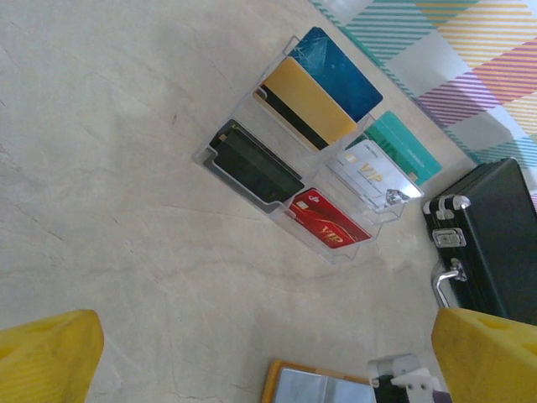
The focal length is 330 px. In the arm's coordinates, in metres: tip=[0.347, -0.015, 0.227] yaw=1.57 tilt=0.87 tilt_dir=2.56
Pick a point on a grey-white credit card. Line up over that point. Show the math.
Grey-white credit card: pixel (362, 165)
Going straight down, the gripper lands at: (124, 300)
Offset right in the picture ≈ 0.192 m
Offset up in the picture ≈ 0.122 m
Picture right, in the arm's axes = (cos(yaw), sin(yaw)) = (cos(1.57), sin(1.57)) = (0.001, 1.000)
Picture up, in the arm's axes = (-sin(yaw), cos(yaw)) = (-1.000, 0.001)
Move = offset right × picture right + offset up × picture up = 0.192 × (0.001, 1.000) + 0.122 × (-1.000, 0.001) = (-0.122, 0.192) m
New position = tip + move = (0.347, -0.015) + (-0.122, 0.192) = (0.225, 0.177) m
Length of the move = √((-0.122)² + 0.192²) = 0.227 m
Already lined up (within 0.02 m)? 0.227 ≥ 0.02, so no
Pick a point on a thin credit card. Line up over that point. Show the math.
Thin credit card: pixel (315, 211)
Going straight down, the gripper lands at: (124, 300)
Offset right in the picture ≈ 0.169 m
Offset up in the picture ≈ 0.082 m
Picture right, in the arm's axes = (cos(yaw), sin(yaw)) = (cos(1.57), sin(1.57)) = (0.001, 1.000)
Picture up, in the arm's axes = (-sin(yaw), cos(yaw)) = (-1.000, 0.001)
Move = offset right × picture right + offset up × picture up = 0.169 × (0.001, 1.000) + 0.082 × (-1.000, 0.001) = (-0.082, 0.169) m
New position = tip + move = (0.347, -0.015) + (-0.082, 0.169) = (0.265, 0.154) m
Length of the move = √((-0.082)² + 0.169²) = 0.188 m
Already lined up (within 0.02 m)? 0.188 ≥ 0.02, so no
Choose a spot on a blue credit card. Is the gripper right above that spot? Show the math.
Blue credit card: pixel (315, 52)
Going straight down, the gripper lands at: (124, 300)
Offset right in the picture ≈ 0.112 m
Offset up in the picture ≈ 0.197 m
Picture right, in the arm's axes = (cos(yaw), sin(yaw)) = (cos(1.57), sin(1.57)) = (0.001, 1.000)
Picture up, in the arm's axes = (-sin(yaw), cos(yaw)) = (-1.000, 0.001)
Move = offset right × picture right + offset up × picture up = 0.112 × (0.001, 1.000) + 0.197 × (-1.000, 0.001) = (-0.197, 0.112) m
New position = tip + move = (0.347, -0.015) + (-0.197, 0.112) = (0.150, 0.097) m
Length of the move = √((-0.197)² + 0.112²) = 0.227 m
Lined up (within 0.02 m)? 0.227 ≥ 0.02, so no
